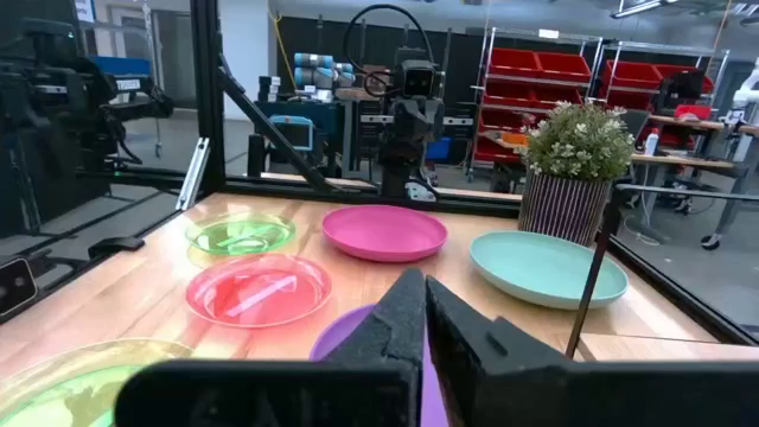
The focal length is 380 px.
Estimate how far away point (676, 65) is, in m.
4.180
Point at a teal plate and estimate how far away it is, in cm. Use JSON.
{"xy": [534, 265], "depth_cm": 54.2}
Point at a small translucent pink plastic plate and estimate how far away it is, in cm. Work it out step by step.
Location: (259, 291)
Edge pixels: (186, 297), (330, 285)
Size in pixels = √((330 − 186)² + (297 − 285)²) = 144 px
True size ≈ 15.5 cm
Depth = focal length × true size ÷ size in pixels = 380 × 15.5 ÷ 144 = 40.9 cm
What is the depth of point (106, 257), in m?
0.481
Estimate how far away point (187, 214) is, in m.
0.644
